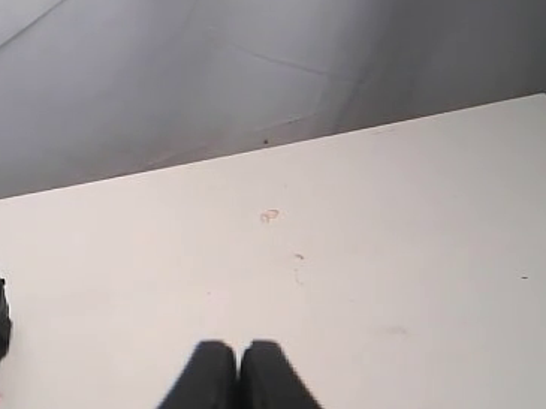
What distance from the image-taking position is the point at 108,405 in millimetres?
430

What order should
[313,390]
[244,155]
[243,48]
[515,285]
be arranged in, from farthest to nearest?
[243,48]
[244,155]
[515,285]
[313,390]

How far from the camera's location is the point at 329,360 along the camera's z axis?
0.44 meters

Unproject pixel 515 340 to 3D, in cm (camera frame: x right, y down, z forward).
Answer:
(14.0, 7.9, 43.7)

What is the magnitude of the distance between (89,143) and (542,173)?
1.993 ft

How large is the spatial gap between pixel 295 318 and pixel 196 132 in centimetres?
56.5

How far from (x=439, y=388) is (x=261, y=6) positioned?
64.5cm

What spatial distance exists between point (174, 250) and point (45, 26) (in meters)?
0.47

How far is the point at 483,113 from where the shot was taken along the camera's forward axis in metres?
0.72

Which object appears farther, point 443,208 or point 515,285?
point 443,208

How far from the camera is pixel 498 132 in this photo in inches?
26.77

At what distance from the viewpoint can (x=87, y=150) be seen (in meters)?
1.00

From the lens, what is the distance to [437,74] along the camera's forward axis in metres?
1.01

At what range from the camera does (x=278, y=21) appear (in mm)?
953

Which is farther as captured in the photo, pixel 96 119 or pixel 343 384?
pixel 96 119

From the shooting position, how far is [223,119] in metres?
1.00

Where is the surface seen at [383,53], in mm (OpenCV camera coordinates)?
(144, -198, 987)

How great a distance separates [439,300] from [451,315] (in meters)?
0.02

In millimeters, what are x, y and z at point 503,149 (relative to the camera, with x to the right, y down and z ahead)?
(196, -47, 650)

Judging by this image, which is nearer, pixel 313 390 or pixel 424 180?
pixel 313 390

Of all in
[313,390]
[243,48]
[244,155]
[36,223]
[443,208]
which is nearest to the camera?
[313,390]

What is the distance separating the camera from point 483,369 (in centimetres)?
41.9

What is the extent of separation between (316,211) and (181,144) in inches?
17.74
